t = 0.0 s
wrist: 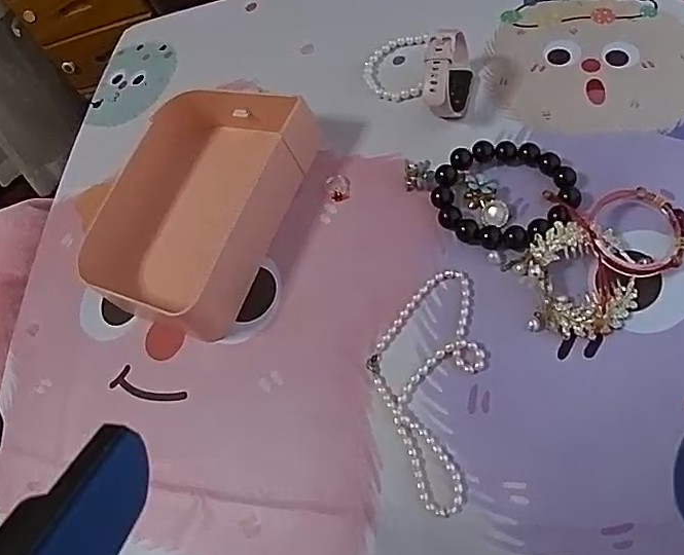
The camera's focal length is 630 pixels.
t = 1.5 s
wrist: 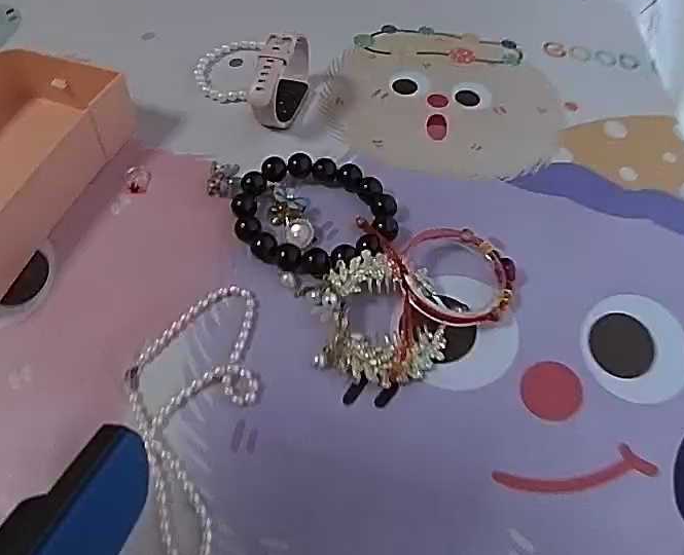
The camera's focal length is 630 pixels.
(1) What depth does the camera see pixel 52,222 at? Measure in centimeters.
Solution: Its depth is about 36.0 cm.
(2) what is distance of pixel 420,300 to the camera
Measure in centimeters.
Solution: Approximately 32.9 cm.
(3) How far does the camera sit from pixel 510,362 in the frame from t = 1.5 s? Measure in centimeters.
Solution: Estimated at 31.2 cm.
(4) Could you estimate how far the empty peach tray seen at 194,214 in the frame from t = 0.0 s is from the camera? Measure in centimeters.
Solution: Looks like 47.6 cm.
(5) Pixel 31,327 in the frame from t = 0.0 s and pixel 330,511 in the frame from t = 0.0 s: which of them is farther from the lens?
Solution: Pixel 31,327 in the frame from t = 0.0 s is the more distant one.
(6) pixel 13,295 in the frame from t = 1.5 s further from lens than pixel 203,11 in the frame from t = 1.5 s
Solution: no
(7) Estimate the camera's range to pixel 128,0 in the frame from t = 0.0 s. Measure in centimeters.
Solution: Its depth is about 112.9 cm.
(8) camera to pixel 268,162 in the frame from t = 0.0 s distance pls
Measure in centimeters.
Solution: About 41.5 cm.
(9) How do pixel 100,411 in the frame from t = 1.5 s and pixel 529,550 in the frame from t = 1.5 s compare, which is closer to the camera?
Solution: The closer one is pixel 529,550 in the frame from t = 1.5 s.
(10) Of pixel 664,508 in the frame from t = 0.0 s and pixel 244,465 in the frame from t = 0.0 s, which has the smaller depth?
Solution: The closer one is pixel 664,508 in the frame from t = 0.0 s.
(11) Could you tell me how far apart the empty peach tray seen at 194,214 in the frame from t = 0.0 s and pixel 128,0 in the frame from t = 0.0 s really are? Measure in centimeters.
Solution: Roughly 88.5 cm.
